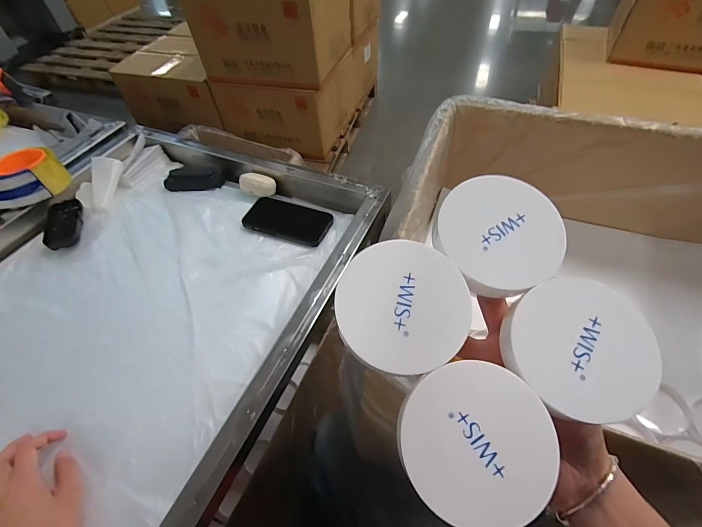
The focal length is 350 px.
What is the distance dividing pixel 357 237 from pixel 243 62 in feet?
4.246

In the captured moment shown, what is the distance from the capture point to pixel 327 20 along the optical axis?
4.400 feet

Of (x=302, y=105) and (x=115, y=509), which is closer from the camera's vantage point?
(x=115, y=509)

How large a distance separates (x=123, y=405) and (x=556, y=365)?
0.480 metres

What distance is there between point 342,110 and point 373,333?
178.6 cm

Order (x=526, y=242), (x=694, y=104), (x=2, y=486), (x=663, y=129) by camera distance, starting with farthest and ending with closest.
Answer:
(x=694, y=104) > (x=663, y=129) > (x=2, y=486) > (x=526, y=242)

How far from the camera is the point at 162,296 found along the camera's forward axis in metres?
0.527

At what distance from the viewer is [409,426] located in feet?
0.588

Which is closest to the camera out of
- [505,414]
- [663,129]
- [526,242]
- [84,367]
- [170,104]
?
[505,414]

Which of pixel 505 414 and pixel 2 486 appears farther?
pixel 2 486

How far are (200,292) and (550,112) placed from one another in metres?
0.613

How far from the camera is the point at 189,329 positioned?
49.2cm

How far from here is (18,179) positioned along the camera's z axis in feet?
1.965

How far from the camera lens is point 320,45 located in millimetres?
1350

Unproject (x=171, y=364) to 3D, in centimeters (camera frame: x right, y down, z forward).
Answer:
(-23.7, 13.3, 46.5)

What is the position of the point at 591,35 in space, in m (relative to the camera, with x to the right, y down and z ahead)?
(1.178, -1.114, 1.721)

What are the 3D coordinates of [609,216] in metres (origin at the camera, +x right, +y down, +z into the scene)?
(0.515, -0.093, 0.702)

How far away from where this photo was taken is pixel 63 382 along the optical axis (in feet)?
1.482

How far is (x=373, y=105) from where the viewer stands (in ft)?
7.596

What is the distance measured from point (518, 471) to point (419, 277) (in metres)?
0.107

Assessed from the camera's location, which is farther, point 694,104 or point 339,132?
point 339,132

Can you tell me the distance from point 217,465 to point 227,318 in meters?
0.198

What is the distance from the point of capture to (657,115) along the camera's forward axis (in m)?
1.286
